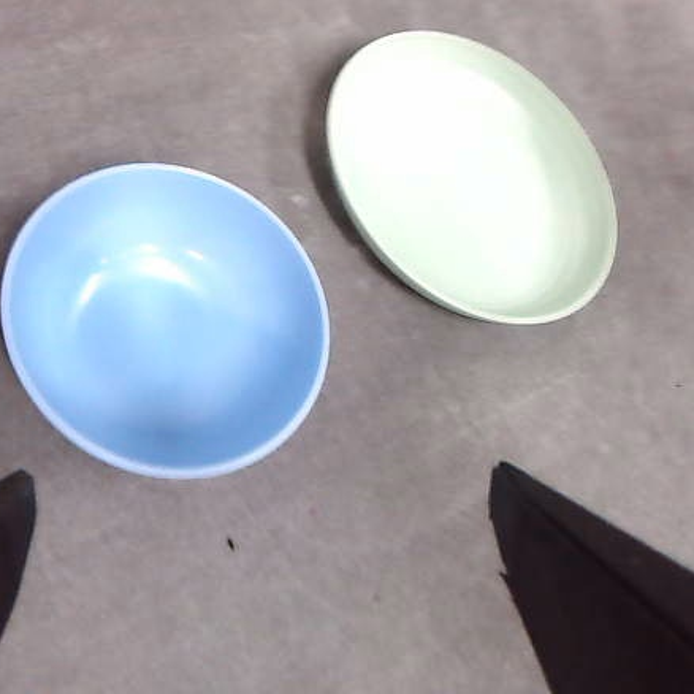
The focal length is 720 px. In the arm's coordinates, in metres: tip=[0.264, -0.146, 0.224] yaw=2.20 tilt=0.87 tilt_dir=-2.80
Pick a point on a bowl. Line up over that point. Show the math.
Bowl: at (165, 320)
Spot straight below the gripper: (112, 601)
Offset right in the picture ≈ 0.011 m
Offset up in the picture ≈ 0.122 m
Picture right, in the arm's axes = (cos(yaw), sin(yaw)) = (cos(2.20), sin(2.20)) = (-0.589, 0.808)
Picture up, in the arm's axes = (-sin(yaw), cos(yaw)) = (-0.808, -0.589)
Move = offset right * picture right + offset up * picture up = 0.011 * (-0.589, 0.808) + 0.122 * (-0.808, -0.589) = (-0.105, -0.063) m
Goal = tip + move = (0.264, -0.146) + (-0.105, -0.063) = (0.159, -0.209) m
Length of the move = sqrt((-0.105)^2 + (-0.063)^2) = 0.122 m
Lined up before the move (within 0.02 m)? 0.122 >= 0.02, so no
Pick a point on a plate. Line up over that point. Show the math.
Plate: at (469, 175)
Spot straight below the gripper: (112, 601)
Offset right in the picture ≈ 0.200 m
Offset up in the picture ≈ 0.255 m
Picture right, in the arm's axes = (cos(yaw), sin(yaw)) = (cos(2.20), sin(2.20)) = (-0.589, 0.808)
Picture up, in the arm's axes = (-sin(yaw), cos(yaw)) = (-0.808, -0.589)
Move = offset right * picture right + offset up * picture up = 0.200 * (-0.589, 0.808) + 0.255 * (-0.808, -0.589) = (-0.324, 0.011) m
Goal = tip + move = (0.264, -0.146) + (-0.324, 0.011) = (-0.060, -0.135) m
Length of the move = sqrt((-0.324)^2 + 0.011^2) = 0.324 m
Lined up before the move (within 0.02 m)? 0.324 >= 0.02, so no
